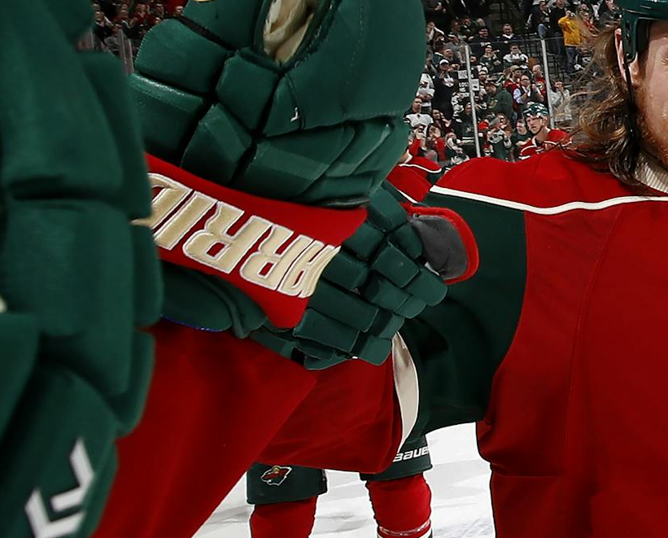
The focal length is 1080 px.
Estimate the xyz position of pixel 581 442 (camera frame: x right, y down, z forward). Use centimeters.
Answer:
(27, 19, 114)

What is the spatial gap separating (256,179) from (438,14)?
543 inches

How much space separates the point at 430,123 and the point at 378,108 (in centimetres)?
995

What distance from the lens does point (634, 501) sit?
112 centimetres

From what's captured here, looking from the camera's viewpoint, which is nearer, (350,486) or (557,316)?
(557,316)

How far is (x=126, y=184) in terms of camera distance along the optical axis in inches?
14.8

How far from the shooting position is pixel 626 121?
1.29m

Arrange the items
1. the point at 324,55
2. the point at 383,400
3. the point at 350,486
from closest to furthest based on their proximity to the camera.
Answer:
1. the point at 324,55
2. the point at 383,400
3. the point at 350,486

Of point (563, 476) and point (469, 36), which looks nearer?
point (563, 476)

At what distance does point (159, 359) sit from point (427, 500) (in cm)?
235

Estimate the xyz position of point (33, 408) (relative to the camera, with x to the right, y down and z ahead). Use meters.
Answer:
(-0.09, 0.04, 0.33)

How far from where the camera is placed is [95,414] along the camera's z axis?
1.12ft

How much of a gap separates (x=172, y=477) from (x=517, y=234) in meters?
0.67

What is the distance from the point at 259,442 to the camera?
0.64m

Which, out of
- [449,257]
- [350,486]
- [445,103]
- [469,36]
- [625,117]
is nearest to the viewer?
[449,257]

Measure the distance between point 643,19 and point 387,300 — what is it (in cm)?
70

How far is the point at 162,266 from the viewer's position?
607 mm

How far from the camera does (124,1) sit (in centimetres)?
1203

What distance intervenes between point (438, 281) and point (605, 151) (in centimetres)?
60

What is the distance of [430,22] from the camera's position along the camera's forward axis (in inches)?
506

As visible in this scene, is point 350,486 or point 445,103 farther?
point 445,103

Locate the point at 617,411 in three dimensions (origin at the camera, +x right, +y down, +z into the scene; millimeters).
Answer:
(302, 151, 1127)

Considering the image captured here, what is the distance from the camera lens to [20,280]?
321mm
